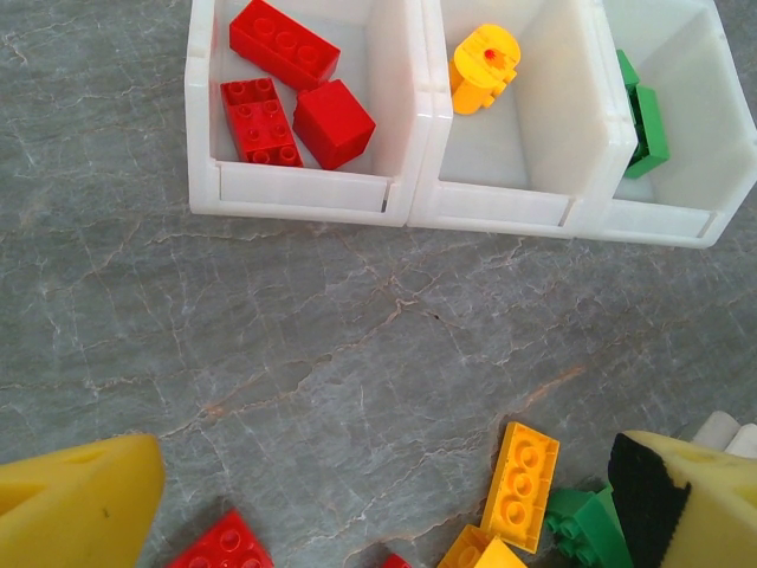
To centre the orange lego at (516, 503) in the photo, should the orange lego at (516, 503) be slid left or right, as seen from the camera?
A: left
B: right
A
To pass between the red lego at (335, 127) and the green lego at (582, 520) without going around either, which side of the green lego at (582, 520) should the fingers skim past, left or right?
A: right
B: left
B
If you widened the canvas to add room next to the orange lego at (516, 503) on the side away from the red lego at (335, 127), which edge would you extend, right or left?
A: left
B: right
B
